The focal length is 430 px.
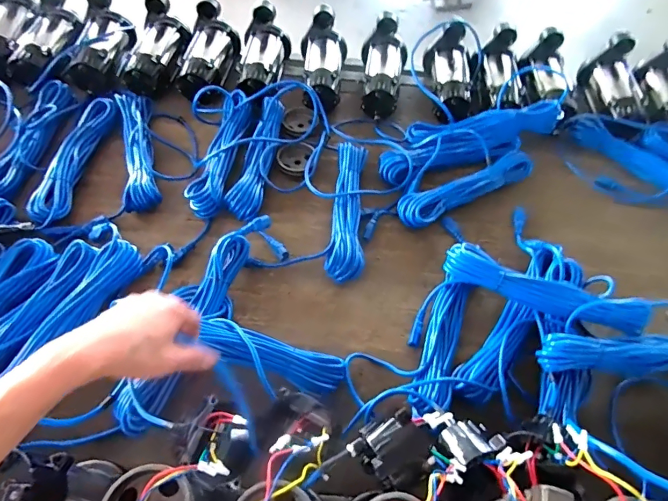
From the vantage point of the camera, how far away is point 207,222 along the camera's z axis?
88.4 cm

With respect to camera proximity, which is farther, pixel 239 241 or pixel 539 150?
pixel 539 150

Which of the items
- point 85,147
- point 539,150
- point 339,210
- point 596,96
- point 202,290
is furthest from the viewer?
point 596,96

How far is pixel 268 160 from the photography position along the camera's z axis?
0.944m

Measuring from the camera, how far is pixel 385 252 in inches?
34.31

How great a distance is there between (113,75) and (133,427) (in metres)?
0.926

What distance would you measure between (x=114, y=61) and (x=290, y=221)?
67.9 centimetres

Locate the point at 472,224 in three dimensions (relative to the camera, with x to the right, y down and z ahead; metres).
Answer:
(0.303, -0.056, 0.935)

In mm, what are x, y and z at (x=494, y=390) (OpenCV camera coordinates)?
(253, 220, 671)

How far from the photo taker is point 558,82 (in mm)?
1097

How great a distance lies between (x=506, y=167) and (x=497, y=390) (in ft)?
1.711

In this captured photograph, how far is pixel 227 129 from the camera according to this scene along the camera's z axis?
0.989 meters

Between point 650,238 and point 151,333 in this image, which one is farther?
point 650,238

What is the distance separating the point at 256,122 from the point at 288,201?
23.3 centimetres

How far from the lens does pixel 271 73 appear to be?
107.6 cm

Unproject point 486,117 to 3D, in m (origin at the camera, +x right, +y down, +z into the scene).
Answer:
(0.365, -0.318, 1.021)

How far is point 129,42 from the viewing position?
3.878ft

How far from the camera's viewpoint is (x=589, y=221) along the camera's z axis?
37.66 inches

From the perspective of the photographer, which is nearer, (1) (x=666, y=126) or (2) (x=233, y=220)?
(2) (x=233, y=220)

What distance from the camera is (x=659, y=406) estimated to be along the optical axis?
89.6 centimetres

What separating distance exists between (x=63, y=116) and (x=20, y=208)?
0.922ft

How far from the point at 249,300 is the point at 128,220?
0.312 m

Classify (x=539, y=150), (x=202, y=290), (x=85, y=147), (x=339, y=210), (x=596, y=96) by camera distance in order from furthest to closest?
(x=596, y=96) > (x=539, y=150) > (x=85, y=147) > (x=339, y=210) > (x=202, y=290)
